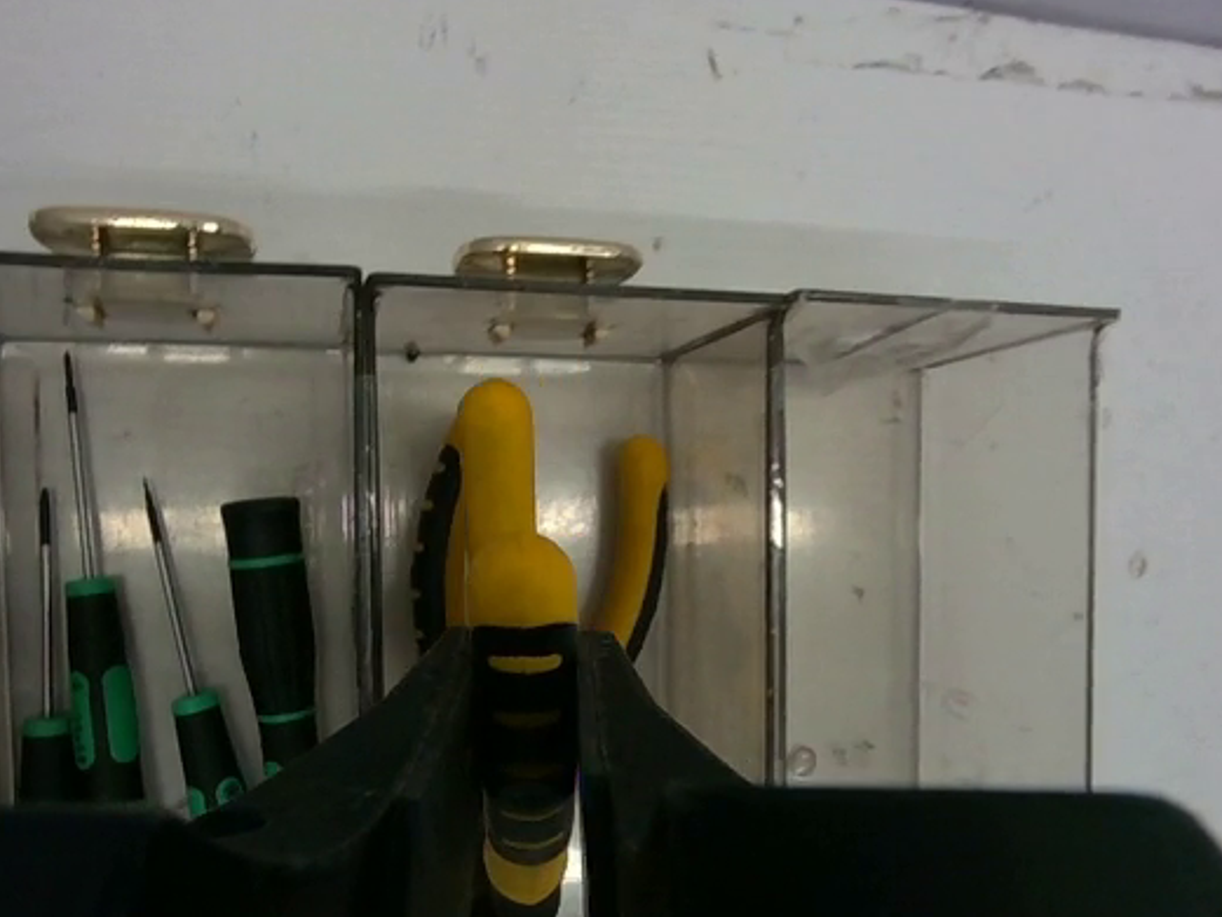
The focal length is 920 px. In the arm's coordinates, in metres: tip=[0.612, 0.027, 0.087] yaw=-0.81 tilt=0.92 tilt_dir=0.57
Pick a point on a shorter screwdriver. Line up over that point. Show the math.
Shorter screwdriver: pixel (207, 718)
Spot straight below the gripper: (528, 650)
Offset right in the image ≈ -0.059 m
Offset up in the image ≈ -0.020 m
Image right, in the arm's axes = (cos(yaw), sin(yaw)) = (cos(-0.81), sin(-0.81)) = (0.689, -0.724)
Image up, in the arm's axes = (-sin(yaw), cos(yaw)) = (0.724, 0.689)
Move = offset right · image right + offset up · image up = -0.059 · (0.689, -0.724) + (-0.020) · (0.724, 0.689) = (-0.055, 0.029) m
Goal = tip + move = (0.612, 0.027) + (-0.055, 0.029) = (0.557, 0.056) m
Length of the move = √((-0.055)² + 0.029²) = 0.062 m
Lined up before the move (within 0.02 m)? 0.062 ≥ 0.02, so no
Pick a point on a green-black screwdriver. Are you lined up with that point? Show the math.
Green-black screwdriver: pixel (106, 735)
Spot straight below the gripper: (528, 650)
Offset right in the image ≈ -0.079 m
Offset up in the image ≈ -0.022 m
Image right, in the arm's axes = (cos(yaw), sin(yaw)) = (cos(-0.81), sin(-0.81)) = (0.689, -0.724)
Image up, in the arm's axes = (-sin(yaw), cos(yaw)) = (0.724, 0.689)
Move = offset right · image right + offset up · image up = -0.079 · (0.689, -0.724) + (-0.022) · (0.724, 0.689) = (-0.070, 0.042) m
Goal = tip + move = (0.612, 0.027) + (-0.070, 0.042) = (0.542, 0.069) m
Length of the move = √((-0.070)² + 0.042²) = 0.082 m
Lined up (within 0.02 m)? 0.082 ≥ 0.02, so no
